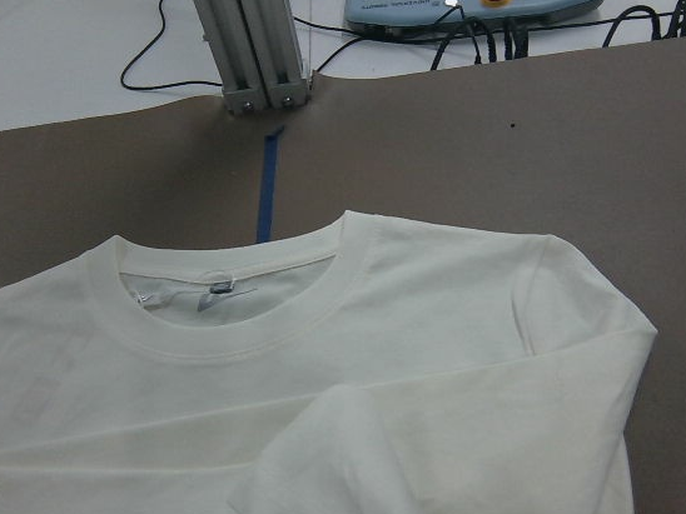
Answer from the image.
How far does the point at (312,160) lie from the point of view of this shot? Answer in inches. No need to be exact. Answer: 18 in.
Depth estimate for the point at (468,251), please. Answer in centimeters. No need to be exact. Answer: 37 cm.
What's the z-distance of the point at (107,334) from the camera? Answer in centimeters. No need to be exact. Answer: 38 cm.
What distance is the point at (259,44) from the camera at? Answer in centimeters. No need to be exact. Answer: 43 cm.
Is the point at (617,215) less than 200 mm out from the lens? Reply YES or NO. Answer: NO.
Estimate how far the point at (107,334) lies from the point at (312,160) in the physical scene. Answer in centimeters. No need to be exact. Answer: 19 cm.
